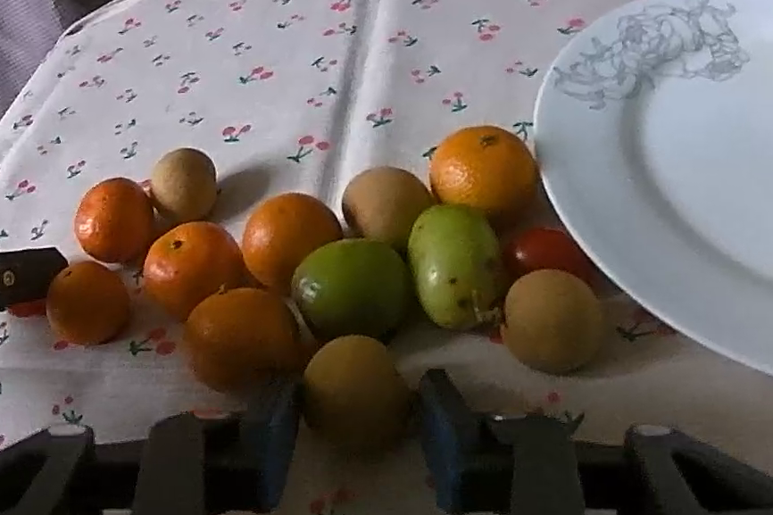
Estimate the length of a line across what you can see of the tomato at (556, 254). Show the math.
Actual size ≈ 2.4 cm
Edges: (504, 251), (587, 257)
Apparent size = sqrt((587 - 504)^2 + (257 - 251)^2) = 83 px
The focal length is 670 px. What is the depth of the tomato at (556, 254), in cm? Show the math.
Distance from the camera = focal length * actual size / apparent size = 670 * 2.4 / 83 = 19.4 cm
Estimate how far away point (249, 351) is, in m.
0.175
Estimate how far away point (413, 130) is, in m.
0.254
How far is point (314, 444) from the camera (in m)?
0.172
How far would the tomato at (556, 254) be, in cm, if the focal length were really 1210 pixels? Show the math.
Distance from the camera = focal length * actual size / apparent size = 1210 * 2.4 / 83 = 35.0 cm
